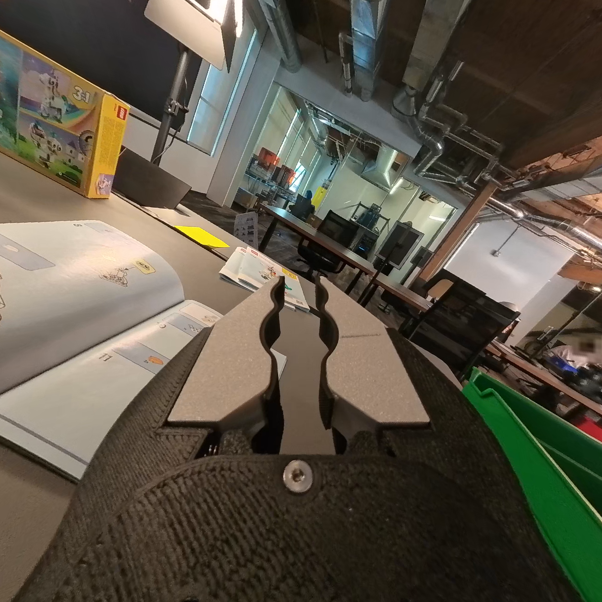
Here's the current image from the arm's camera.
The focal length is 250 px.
1. the depth at the surface at (598, 223)? Round it.
It's roughly 446 cm from the lens.
2. Check: the open instruction booklet at (81, 293) nearer than 10 cm to camera? (Y/N)
N
3. Measure how much further back the surface at (206, 92) is relative to the lego box at (61, 120). Round it.
It's 364 cm farther away.
4. Estimate how far the surface at (2, 471) lies from the yellow sheet at (202, 236) in the physical scene. Round it.
I get 43 cm.
5. What is the distance between the surface at (598, 223) and the lego box at (61, 120), measured point to point? Round it.
Somewhere around 702 cm.
6. Distance from camera: which is greater, the surface at (224, 222) or the yellow sheet at (202, 236)?
The surface at (224, 222) lies farther out.
7. Need to know the nearer one: the surface at (58, 414) or the surface at (256, 39).
The surface at (58, 414) is closer to the camera.
